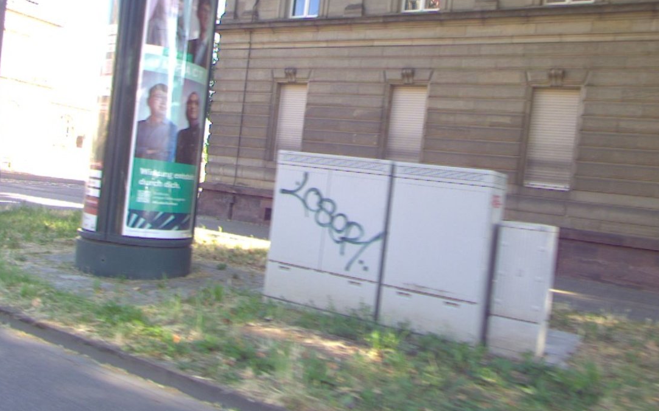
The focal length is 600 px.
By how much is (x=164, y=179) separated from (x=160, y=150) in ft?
1.22

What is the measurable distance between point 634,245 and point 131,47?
9.74 meters

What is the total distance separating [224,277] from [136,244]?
1.45 metres

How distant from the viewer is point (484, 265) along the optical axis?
5.61 metres

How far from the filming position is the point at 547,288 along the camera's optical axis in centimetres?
551

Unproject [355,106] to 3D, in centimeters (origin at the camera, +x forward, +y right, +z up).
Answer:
(1514, 67, 241)

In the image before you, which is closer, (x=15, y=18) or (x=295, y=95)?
(x=295, y=95)

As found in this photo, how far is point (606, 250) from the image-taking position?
12.0 meters

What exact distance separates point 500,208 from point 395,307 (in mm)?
1397

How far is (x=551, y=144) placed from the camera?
12.9 metres

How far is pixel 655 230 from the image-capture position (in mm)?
11580

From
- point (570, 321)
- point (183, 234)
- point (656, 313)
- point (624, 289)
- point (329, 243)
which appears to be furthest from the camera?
point (624, 289)

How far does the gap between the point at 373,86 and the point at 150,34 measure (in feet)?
26.4

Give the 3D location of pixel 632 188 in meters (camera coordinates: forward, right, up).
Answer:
(11.81, 6.01, 0.32)

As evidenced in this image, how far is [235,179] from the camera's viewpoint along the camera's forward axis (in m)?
17.1

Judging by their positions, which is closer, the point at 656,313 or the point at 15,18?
the point at 656,313

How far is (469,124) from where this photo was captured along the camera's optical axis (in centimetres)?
1362

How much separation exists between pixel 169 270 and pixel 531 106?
881cm

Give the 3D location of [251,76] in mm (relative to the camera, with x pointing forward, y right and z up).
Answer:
(16938, -2188, 3495)

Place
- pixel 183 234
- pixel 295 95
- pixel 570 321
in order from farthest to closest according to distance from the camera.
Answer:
pixel 295 95, pixel 183 234, pixel 570 321

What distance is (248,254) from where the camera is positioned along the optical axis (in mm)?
10632

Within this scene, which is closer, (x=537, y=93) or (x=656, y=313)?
(x=656, y=313)

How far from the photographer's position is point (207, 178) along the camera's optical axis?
691 inches
